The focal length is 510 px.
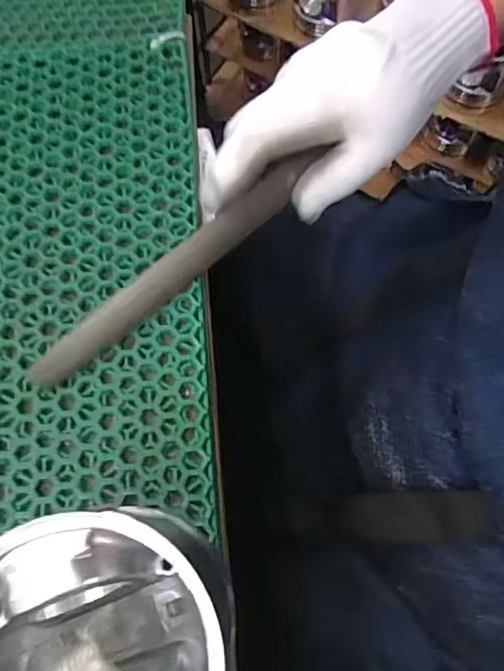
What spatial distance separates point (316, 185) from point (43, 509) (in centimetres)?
21.9

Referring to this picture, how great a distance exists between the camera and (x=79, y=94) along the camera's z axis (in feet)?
1.069

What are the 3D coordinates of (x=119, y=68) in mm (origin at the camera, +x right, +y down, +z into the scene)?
(-85, -171, 332)

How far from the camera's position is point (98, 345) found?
0.270m

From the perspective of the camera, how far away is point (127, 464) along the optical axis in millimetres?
253

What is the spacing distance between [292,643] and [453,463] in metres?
0.231

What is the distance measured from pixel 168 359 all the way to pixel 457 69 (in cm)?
21.1

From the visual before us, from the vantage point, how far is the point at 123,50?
337 mm

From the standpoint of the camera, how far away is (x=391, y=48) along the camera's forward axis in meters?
0.255

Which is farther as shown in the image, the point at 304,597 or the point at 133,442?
the point at 304,597

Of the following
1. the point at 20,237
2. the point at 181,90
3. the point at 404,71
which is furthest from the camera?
the point at 181,90

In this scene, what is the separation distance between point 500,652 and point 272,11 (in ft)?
2.592

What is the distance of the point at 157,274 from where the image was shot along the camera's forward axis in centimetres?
27.6

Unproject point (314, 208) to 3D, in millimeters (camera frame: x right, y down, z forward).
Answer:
(36, -72, 291)

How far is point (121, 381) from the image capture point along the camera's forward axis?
267mm

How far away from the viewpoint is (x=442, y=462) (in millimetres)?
302

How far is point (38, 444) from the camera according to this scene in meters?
0.257

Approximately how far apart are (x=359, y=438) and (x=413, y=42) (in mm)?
255

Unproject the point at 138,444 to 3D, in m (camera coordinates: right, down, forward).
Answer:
(-0.057, 0.056, 0.256)

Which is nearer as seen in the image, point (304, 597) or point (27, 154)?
point (27, 154)

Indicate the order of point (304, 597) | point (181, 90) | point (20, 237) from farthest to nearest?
point (304, 597)
point (181, 90)
point (20, 237)

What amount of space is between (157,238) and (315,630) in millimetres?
340

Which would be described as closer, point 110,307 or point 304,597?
point 110,307
